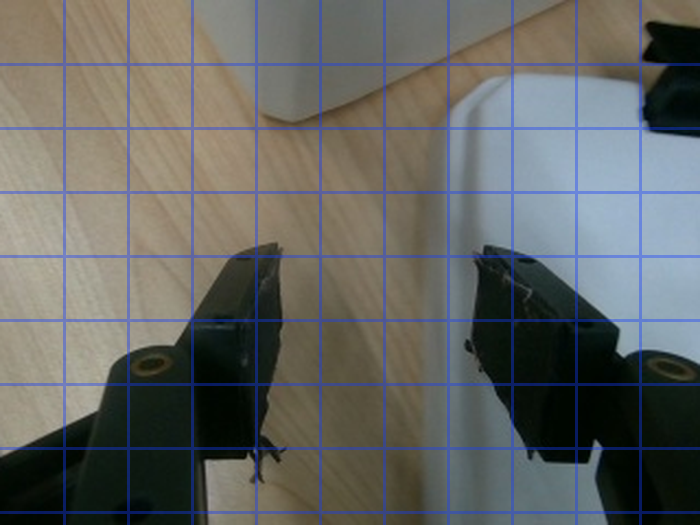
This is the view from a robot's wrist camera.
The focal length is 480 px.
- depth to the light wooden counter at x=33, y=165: 0.14 meters.
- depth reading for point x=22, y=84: 0.14 meters.
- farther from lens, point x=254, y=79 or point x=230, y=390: Point x=254, y=79.
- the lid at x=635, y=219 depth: 0.13 meters.
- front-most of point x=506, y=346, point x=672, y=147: Point x=506, y=346.
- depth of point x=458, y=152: 0.14 meters.
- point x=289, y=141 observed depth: 0.15 meters.
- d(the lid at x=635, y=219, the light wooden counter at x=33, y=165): 0.18 meters.
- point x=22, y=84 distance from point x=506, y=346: 0.16 meters.
